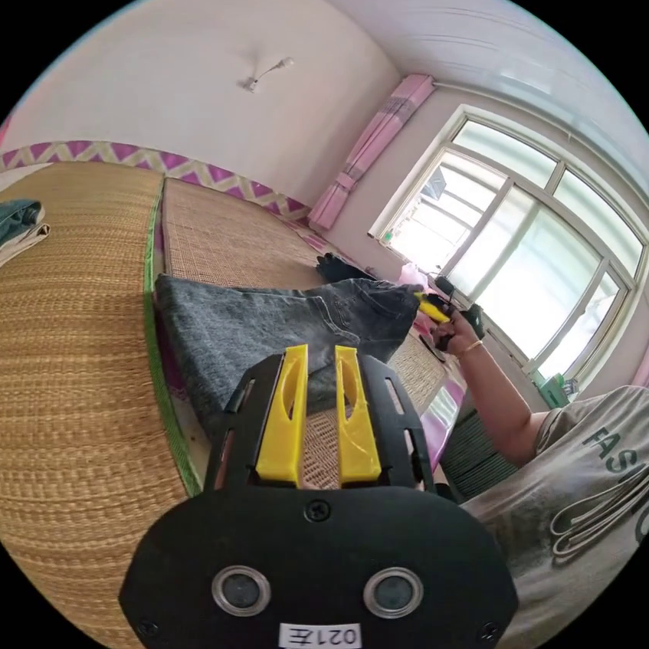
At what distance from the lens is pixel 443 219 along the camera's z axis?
2.15m

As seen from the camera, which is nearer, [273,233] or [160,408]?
[160,408]

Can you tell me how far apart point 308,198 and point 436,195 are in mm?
1682

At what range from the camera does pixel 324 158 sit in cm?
241.3

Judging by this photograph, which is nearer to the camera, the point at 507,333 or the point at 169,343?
the point at 169,343

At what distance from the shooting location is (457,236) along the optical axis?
205.7 cm

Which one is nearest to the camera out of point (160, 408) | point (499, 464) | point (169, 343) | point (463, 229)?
point (160, 408)

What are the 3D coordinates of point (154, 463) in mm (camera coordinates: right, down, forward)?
(-209, 162, 176)

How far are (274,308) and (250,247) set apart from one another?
21.74 inches

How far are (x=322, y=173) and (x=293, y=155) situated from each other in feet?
1.67

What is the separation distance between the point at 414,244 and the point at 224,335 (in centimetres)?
250.6

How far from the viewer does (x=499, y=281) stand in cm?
176.5

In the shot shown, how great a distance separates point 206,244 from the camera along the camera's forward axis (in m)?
0.73

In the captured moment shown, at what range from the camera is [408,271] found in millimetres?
1663

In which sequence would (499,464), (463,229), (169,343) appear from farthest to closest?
(463,229), (499,464), (169,343)

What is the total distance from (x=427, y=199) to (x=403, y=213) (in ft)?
1.25

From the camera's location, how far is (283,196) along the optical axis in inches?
100.12

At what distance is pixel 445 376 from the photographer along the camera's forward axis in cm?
105.5

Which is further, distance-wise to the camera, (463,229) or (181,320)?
(463,229)

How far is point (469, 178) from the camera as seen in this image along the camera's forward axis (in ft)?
6.23

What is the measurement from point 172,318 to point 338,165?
3.19 m

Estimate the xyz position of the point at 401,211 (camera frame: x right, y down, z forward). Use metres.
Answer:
(0.911, -1.369, 2.331)

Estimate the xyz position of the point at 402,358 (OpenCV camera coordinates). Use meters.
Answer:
(0.339, 0.141, 0.889)
